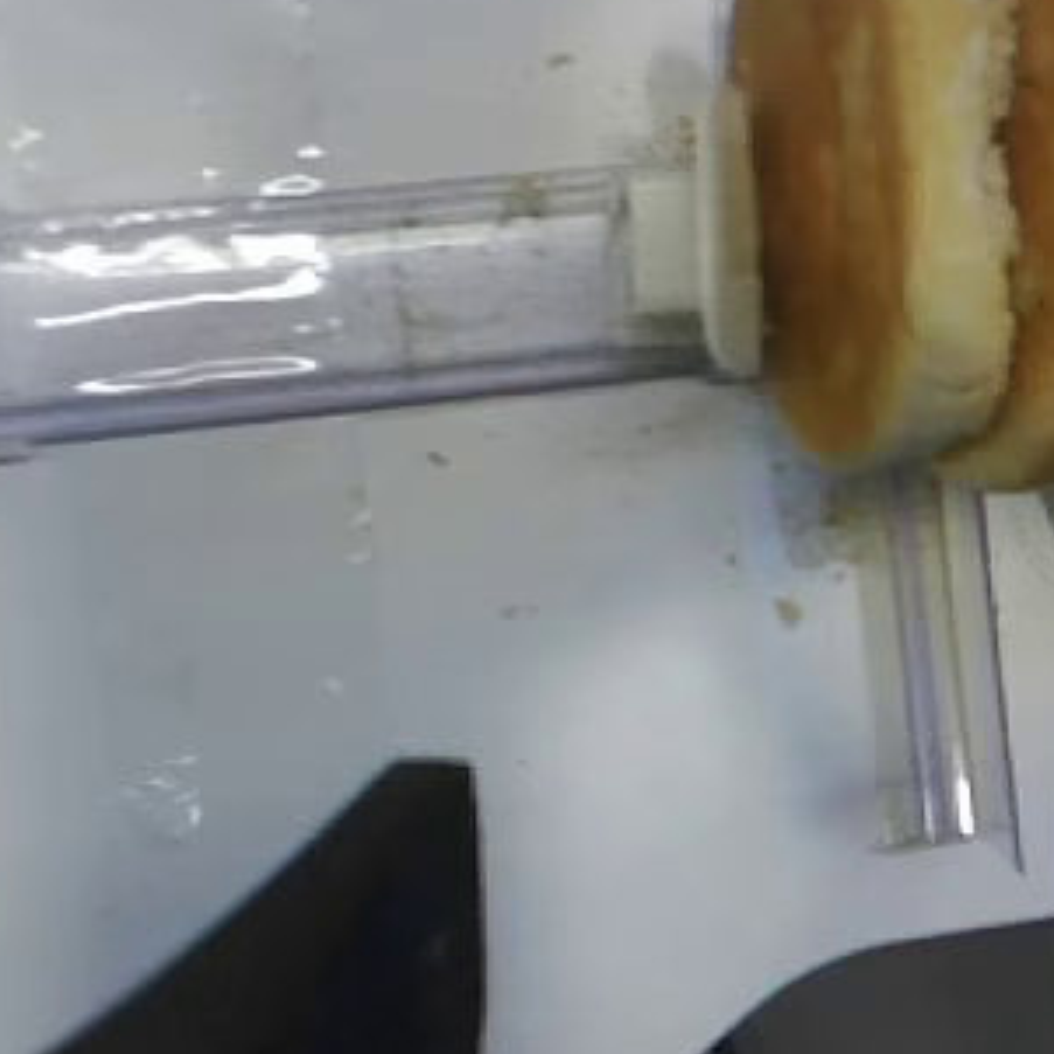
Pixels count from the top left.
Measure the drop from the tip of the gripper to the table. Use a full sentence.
The tool tip's height over the table is 165 mm.

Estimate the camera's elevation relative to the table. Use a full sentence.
The lens's height over the table is 285 mm.

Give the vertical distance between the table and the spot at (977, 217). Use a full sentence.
The spot at (977, 217) is 85 mm above the table.

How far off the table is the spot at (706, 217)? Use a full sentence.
Measured up from the table, the spot at (706, 217) is at 53 mm.

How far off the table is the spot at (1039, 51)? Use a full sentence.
Relative to the table, the height of the spot at (1039, 51) is 88 mm.

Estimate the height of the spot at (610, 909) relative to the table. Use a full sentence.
The spot at (610, 909) is 0 mm above the table.

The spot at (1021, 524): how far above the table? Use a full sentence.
Measured up from the table, the spot at (1021, 524) is at 0 mm.

